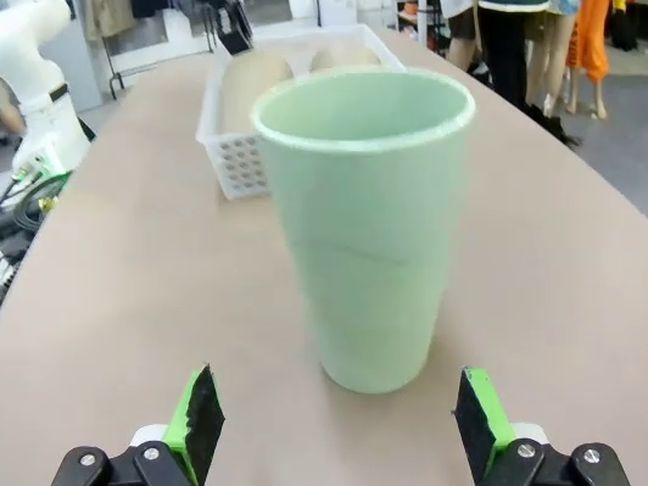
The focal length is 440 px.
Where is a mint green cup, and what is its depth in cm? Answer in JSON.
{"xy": [362, 223], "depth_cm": 15.1}
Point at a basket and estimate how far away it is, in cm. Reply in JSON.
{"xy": [239, 132], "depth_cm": 37.5}
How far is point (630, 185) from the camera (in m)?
1.843
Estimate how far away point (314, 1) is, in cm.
351.1
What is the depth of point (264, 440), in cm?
22.5
